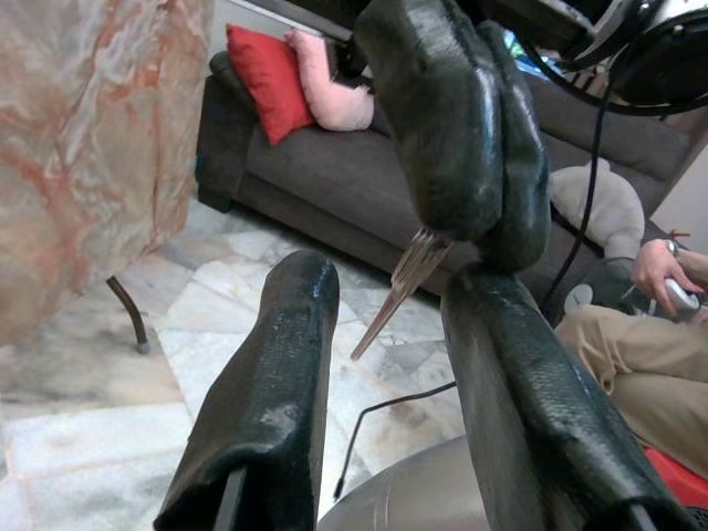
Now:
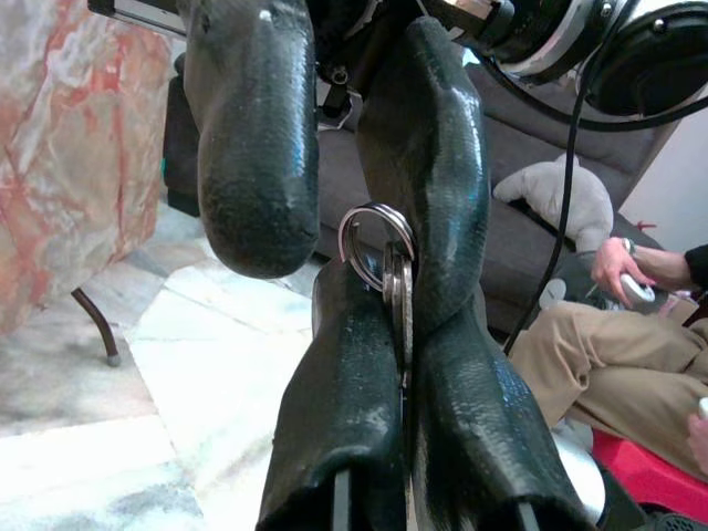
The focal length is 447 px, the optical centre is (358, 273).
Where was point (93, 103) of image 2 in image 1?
[134, 99]
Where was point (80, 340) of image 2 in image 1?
[112, 327]
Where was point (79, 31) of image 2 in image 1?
[125, 30]
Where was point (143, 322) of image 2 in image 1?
[171, 312]
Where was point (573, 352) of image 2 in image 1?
[598, 357]
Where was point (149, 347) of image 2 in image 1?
[177, 337]
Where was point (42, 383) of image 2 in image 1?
[77, 366]
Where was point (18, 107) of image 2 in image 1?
[67, 102]
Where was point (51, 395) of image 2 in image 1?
[85, 378]
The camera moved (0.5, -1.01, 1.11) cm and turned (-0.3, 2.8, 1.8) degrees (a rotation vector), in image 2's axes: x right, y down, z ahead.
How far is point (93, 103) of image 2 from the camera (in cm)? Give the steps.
Same point in image 1: (134, 99)
Lens distortion: small
Corrected for the turn = (134, 99) rotated by (0.3, -2.8, -1.8) degrees = (100, 99)
Disparity in x = 100 - 93 = 7 px, too small to triangulate
Depth ≈ 68.9 cm
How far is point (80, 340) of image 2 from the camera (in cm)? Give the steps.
Same point in image 1: (112, 327)
Lens distortion: small
Corrected for the turn = (112, 327) rotated by (0.3, -2.8, -1.8) degrees = (85, 334)
Disparity in y = 334 - 340 = -6 px, too small to triangulate
Depth ≈ 94.2 cm
